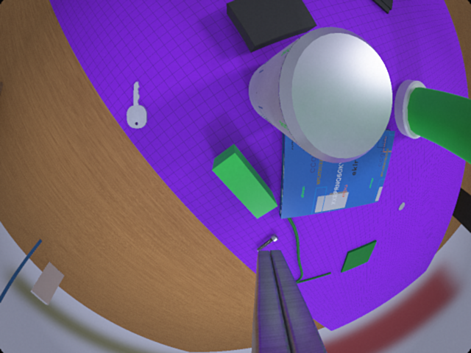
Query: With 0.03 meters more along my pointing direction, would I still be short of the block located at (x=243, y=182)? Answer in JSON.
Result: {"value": true}
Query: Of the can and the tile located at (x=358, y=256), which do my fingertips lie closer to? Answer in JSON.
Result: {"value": "can"}
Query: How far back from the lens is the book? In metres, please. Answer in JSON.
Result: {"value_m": 0.209}
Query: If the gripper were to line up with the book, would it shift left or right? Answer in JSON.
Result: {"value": "right"}
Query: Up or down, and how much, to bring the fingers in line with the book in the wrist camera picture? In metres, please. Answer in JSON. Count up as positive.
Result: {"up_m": 0.004}
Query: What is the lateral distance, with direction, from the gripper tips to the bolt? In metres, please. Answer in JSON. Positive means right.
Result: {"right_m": 0.032}
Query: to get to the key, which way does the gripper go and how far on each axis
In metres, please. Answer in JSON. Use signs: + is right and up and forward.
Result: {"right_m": -0.129, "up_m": 0.090, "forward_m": 0.104}
